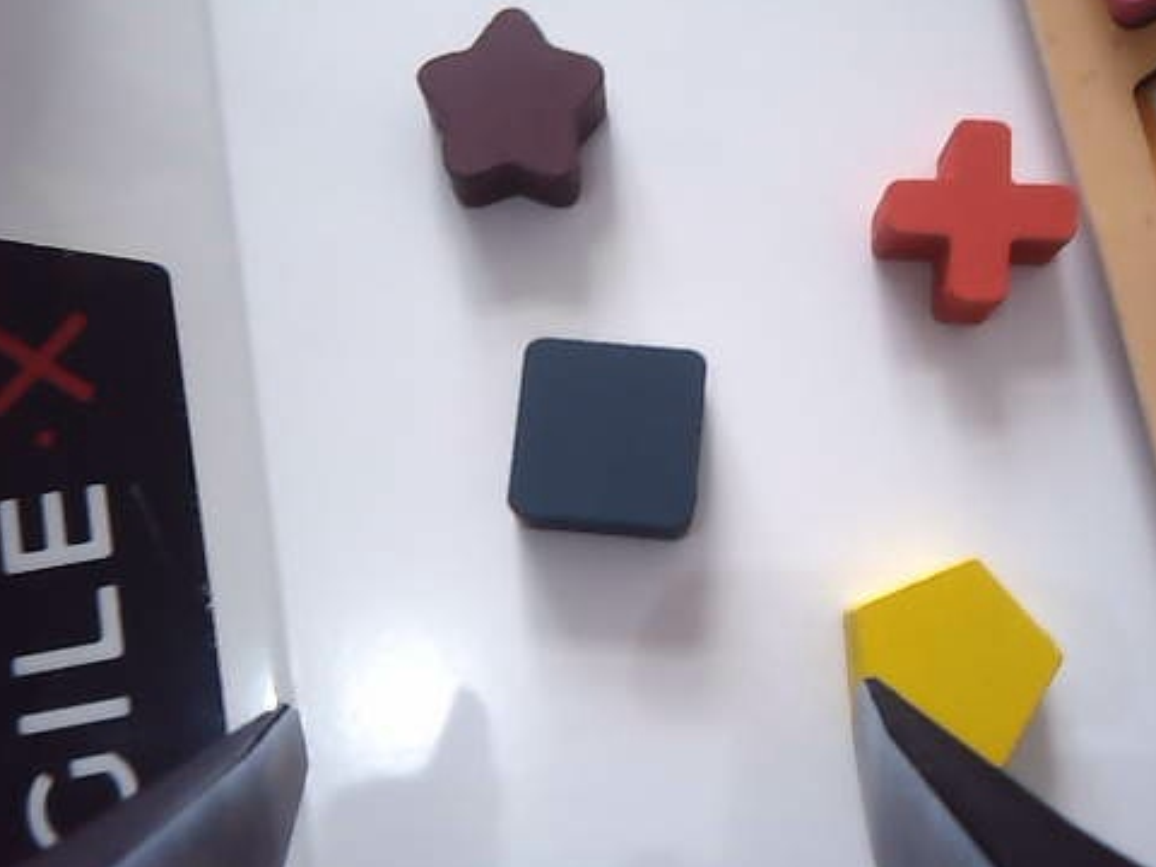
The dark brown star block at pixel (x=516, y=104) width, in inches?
Approx. 1.2 inches

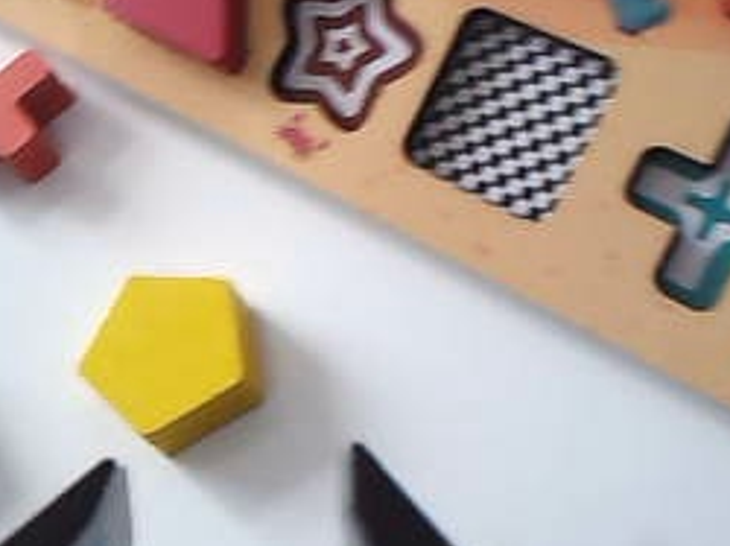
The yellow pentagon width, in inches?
Approx. 1.3 inches

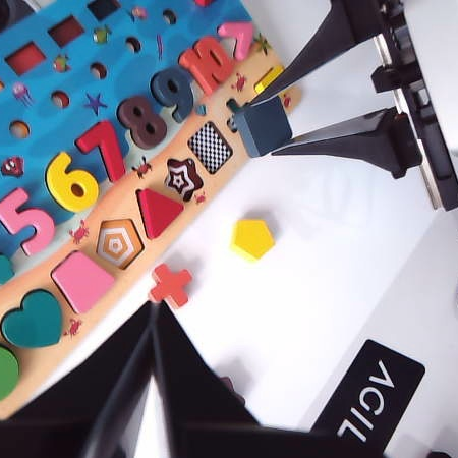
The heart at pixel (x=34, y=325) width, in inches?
Approx. 1.4 inches

